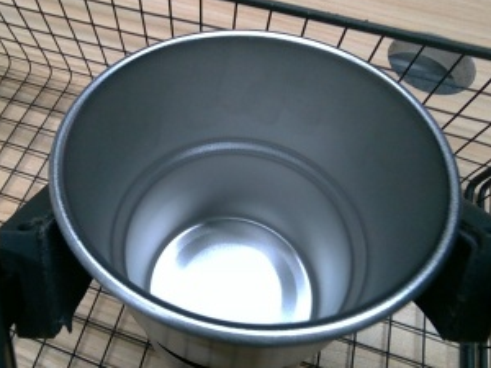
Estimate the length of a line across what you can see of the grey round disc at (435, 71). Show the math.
True size ≈ 4.8 cm
Endpoints: (389, 61), (473, 79)
Apparent size = √((473 − 389)² + (79 − 61)²) = 86 px
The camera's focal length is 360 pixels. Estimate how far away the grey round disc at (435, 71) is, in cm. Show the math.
Distance from the camera = focal length × true size ÷ apparent size = 360 × 4.8 ÷ 86 = 20.1 cm
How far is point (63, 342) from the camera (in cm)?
14.2
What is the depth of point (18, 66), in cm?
20.6
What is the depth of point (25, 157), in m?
0.179
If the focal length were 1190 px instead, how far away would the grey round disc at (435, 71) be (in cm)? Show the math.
Distance from the camera = focal length × true size ÷ apparent size = 1190 × 4.8 ÷ 86 = 66.4 cm
